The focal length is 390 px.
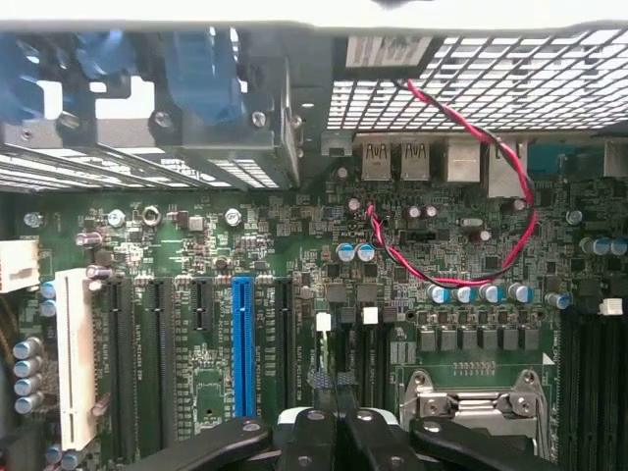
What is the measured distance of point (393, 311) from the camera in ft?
0.573

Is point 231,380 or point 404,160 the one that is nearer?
point 404,160

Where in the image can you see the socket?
[481,408]

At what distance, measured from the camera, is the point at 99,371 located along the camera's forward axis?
191mm

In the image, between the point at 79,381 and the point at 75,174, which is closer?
the point at 75,174

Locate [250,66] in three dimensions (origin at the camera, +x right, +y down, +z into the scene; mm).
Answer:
(-12, -32, 71)

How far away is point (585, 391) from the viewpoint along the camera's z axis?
7.51 inches

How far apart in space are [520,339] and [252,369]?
0.436 ft

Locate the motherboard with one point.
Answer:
[294,245]

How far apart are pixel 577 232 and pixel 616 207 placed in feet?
0.076

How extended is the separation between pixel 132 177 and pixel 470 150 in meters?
0.137

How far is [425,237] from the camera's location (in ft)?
0.603

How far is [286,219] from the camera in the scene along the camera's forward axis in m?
0.191

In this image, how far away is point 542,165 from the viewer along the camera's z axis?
0.184 metres

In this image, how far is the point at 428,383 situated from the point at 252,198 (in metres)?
0.127

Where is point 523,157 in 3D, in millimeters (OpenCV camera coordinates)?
(88, -35, 161)

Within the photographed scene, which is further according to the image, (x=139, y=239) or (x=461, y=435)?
(x=139, y=239)

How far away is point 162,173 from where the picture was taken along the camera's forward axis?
0.131 m

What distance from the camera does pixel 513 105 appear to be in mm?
119

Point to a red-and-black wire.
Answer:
(530, 227)
